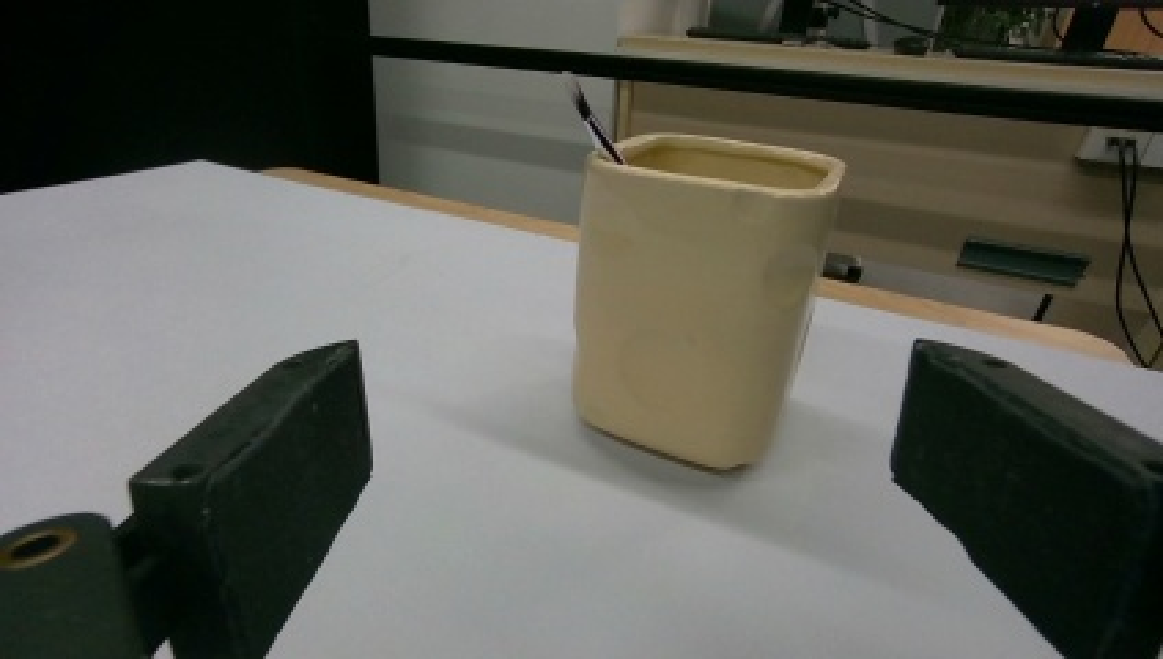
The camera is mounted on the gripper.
The width of the cup is 3.2 inches.
From where the picture was taken, the cup is about 7.1 inches away.
Tip to tip, the cup measures about 5.1 inches.
